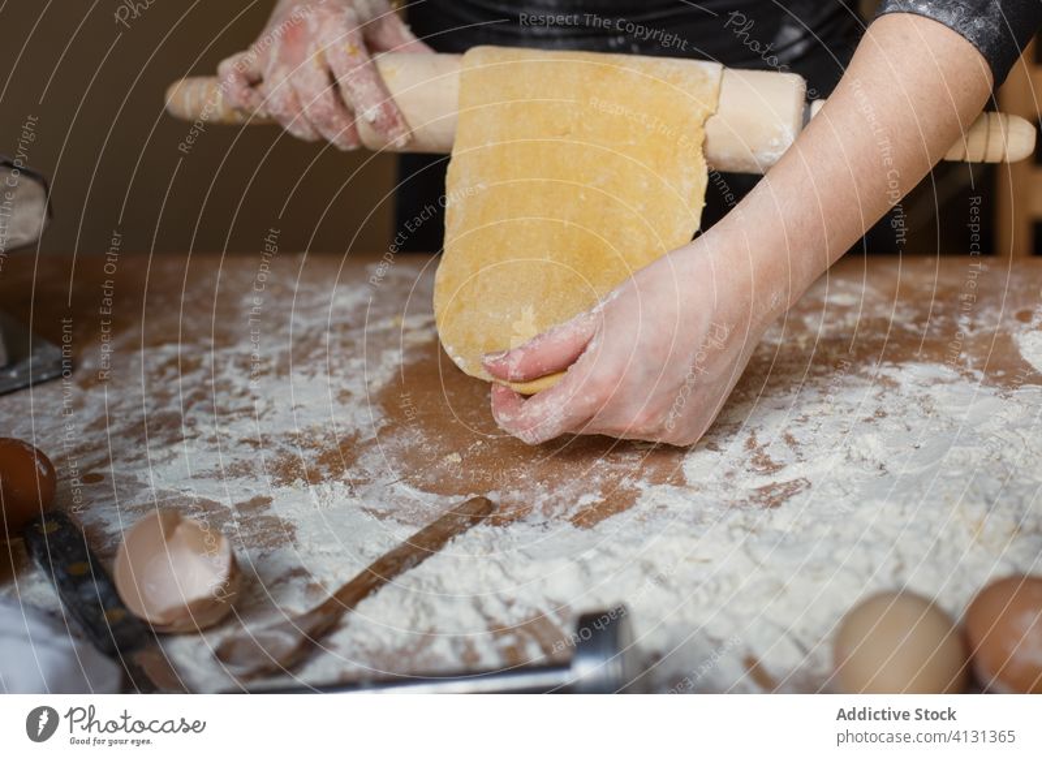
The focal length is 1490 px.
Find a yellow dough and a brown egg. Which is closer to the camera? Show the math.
Yellow dough: at (564, 188), depth ≈ 71.0 cm
Brown egg: at (899, 647), depth ≈ 51.6 cm
Compare the depths: 51.6 < 71.0
Answer: brown egg
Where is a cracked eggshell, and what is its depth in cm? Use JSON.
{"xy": [176, 573], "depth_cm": 54.6}
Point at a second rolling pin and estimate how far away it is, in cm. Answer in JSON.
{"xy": [727, 132], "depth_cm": 69.1}
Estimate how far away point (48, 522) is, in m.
0.589
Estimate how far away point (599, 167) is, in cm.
70.7
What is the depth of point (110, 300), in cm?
83.1
